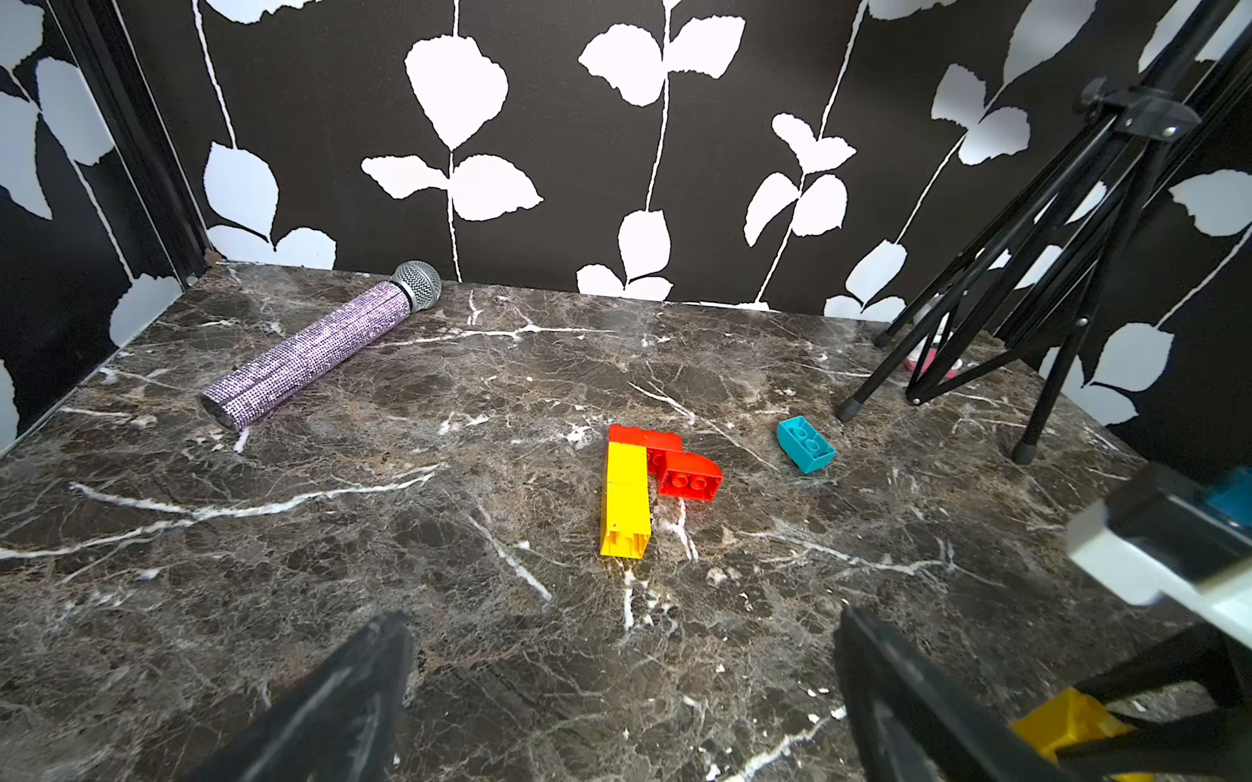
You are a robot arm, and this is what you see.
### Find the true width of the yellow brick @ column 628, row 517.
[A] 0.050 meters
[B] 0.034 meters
[B]

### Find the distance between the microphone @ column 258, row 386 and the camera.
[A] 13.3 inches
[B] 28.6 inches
[A]

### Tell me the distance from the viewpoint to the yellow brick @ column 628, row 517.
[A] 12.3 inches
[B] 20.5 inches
[A]

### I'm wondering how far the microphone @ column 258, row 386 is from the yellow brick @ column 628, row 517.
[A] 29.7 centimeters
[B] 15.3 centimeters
[A]

